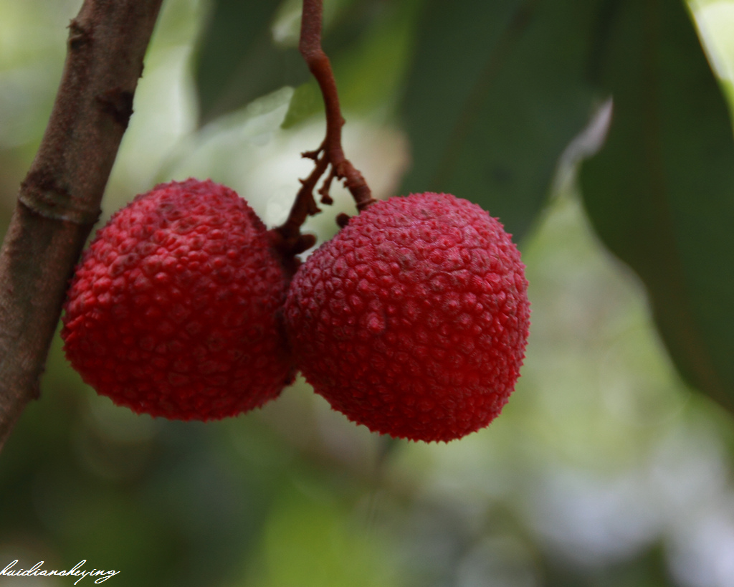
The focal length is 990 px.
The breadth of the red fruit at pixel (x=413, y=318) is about 0.033 m.
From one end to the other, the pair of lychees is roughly 0.063 m.
